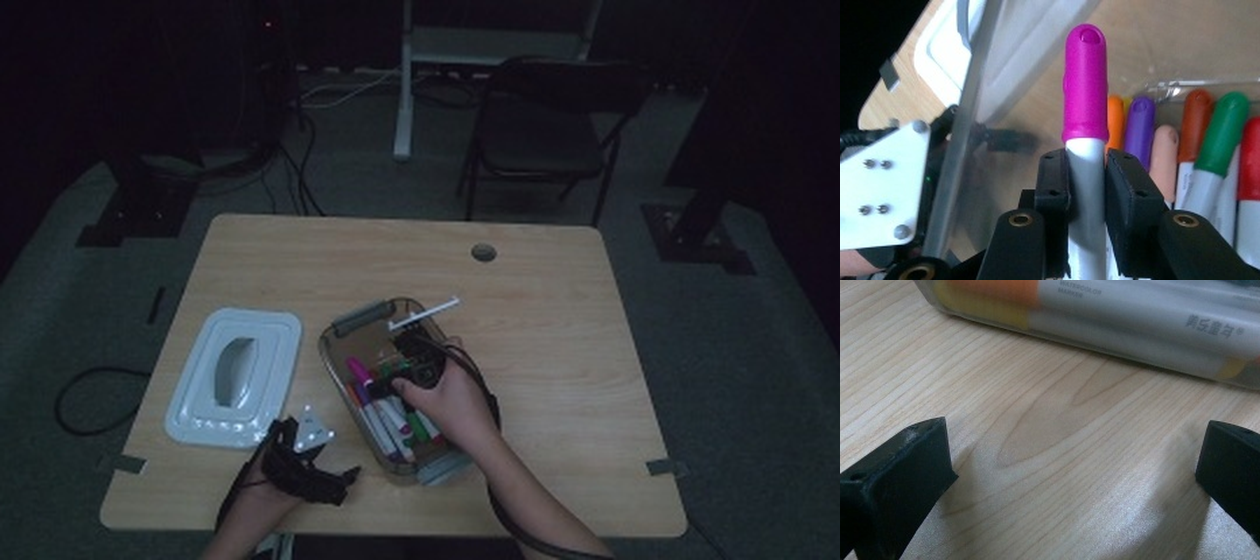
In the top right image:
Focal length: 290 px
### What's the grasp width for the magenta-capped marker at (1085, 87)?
My estimate is 1.6 centimeters.

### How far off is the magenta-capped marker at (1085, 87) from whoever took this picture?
The camera is 10.0 centimeters from the magenta-capped marker at (1085, 87).

